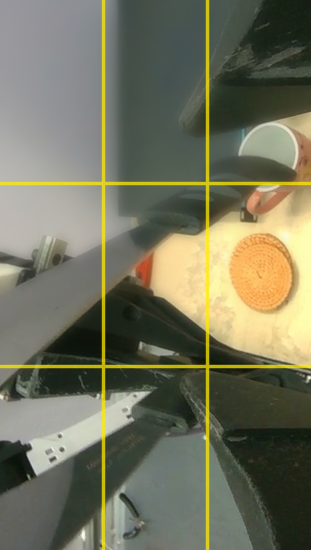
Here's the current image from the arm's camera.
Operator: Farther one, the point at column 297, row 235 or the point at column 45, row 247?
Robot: the point at column 297, row 235
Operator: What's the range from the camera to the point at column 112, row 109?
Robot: 83.6 cm, roughly.
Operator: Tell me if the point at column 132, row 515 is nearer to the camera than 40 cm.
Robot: no
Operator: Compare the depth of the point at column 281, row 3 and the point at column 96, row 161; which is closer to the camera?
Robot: That's the point at column 281, row 3.
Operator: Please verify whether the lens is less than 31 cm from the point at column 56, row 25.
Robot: no
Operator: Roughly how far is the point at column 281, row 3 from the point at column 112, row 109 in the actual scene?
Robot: Just about 82.8 cm.
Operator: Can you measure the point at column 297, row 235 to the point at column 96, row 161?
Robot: I'd say 43.8 cm.
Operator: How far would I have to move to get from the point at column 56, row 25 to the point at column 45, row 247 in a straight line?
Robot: It comes to 71.6 cm.
